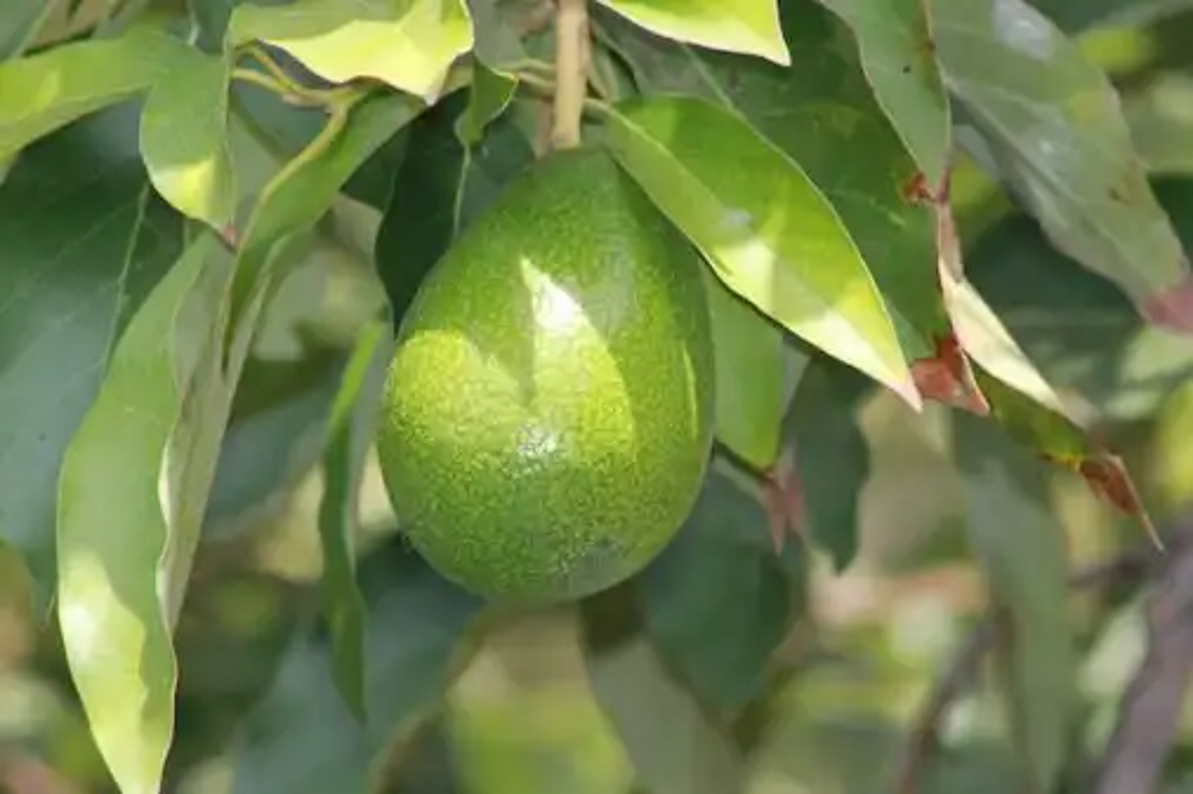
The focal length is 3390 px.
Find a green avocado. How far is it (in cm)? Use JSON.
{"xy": [552, 387], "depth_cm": 73.7}
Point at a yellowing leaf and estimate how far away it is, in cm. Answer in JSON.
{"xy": [760, 229], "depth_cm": 70.5}
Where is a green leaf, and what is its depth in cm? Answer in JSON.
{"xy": [343, 505], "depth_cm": 88.5}
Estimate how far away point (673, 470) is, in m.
0.754
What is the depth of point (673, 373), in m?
0.750
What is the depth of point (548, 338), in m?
0.737
